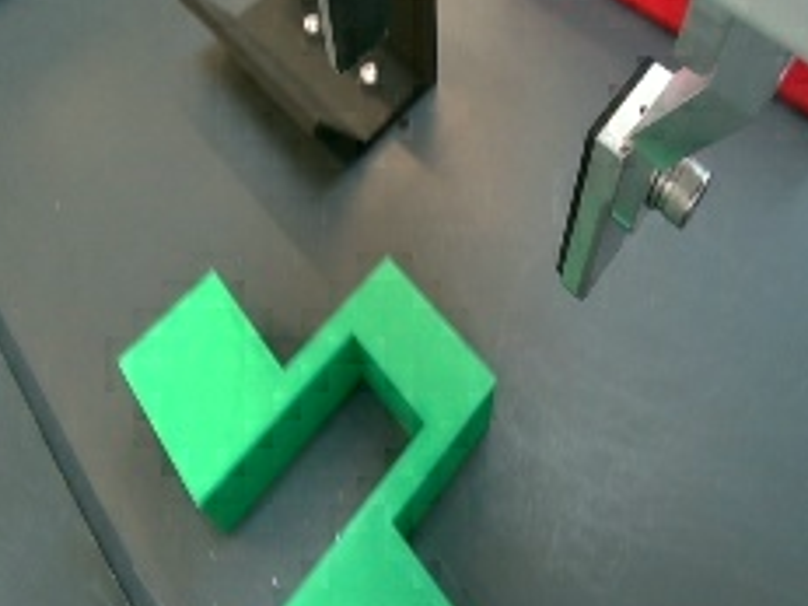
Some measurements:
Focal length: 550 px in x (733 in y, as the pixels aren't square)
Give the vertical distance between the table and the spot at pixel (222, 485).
27 mm
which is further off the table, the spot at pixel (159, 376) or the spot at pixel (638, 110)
The spot at pixel (638, 110)
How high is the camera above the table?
222 mm
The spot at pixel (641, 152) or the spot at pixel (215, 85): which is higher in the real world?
The spot at pixel (641, 152)
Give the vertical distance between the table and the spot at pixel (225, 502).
18 mm
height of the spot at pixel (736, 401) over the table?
0 mm
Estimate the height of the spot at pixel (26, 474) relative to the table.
16 mm
